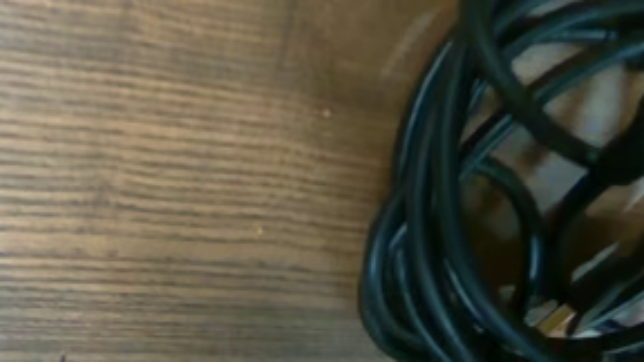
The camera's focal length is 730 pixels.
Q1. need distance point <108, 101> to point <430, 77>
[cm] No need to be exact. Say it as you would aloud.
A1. seven centimetres

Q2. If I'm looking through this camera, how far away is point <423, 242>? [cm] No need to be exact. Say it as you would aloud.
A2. sixteen centimetres

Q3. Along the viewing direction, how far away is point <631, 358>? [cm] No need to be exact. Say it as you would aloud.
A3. eighteen centimetres

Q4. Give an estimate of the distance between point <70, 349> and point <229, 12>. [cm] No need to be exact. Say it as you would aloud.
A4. nine centimetres

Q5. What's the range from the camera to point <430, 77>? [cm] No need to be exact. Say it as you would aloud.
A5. seventeen centimetres

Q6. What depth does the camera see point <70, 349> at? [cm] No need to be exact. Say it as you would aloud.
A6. seventeen centimetres

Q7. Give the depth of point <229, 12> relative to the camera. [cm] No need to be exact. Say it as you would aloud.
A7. sixteen centimetres

